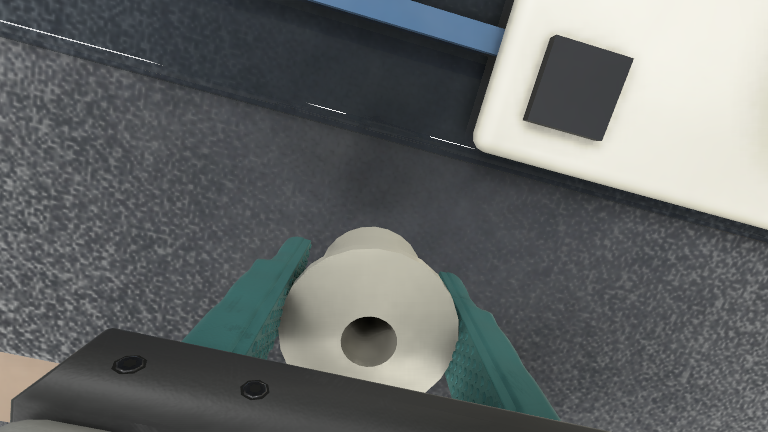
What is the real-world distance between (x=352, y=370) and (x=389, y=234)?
6.4 centimetres

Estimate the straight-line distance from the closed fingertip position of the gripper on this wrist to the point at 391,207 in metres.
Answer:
0.10

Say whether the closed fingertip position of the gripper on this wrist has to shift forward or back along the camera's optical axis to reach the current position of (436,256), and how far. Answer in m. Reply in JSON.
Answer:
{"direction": "forward", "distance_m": 0.105}

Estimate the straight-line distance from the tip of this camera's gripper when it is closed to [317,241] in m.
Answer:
0.11

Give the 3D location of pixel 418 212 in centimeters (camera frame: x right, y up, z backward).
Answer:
(2.7, 0.3, -27.9)

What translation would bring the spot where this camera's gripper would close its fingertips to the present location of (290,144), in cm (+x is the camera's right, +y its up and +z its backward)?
(-6.2, 8.3, -8.2)

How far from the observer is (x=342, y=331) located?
12.6 centimetres

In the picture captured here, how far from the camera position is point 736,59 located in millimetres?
226

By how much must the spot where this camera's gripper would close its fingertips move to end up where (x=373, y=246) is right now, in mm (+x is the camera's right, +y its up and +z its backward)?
(3, 20, 56)

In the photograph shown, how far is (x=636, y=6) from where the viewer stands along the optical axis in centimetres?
21.7

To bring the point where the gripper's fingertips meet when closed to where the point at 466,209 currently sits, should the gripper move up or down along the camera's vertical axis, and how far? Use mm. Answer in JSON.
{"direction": "up", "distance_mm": 36}

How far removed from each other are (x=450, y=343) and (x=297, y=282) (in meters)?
0.06

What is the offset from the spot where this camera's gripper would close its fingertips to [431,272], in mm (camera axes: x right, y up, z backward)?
(23, 11, 55)

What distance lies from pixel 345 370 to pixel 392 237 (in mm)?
63

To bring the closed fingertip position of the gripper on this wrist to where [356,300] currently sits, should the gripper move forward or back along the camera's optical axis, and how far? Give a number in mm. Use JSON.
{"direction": "back", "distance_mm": 58}

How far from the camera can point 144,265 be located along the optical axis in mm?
282

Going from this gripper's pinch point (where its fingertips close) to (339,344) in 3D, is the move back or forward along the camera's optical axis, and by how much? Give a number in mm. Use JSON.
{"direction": "back", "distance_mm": 55}

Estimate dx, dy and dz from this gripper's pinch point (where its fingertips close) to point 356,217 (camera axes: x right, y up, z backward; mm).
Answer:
(-14, 30, -96)

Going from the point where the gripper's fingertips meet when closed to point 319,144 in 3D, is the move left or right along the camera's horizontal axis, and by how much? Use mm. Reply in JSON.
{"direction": "left", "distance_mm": 41}

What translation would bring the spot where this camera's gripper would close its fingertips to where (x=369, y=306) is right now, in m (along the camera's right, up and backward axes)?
(0.002, 0.000, 0.058)
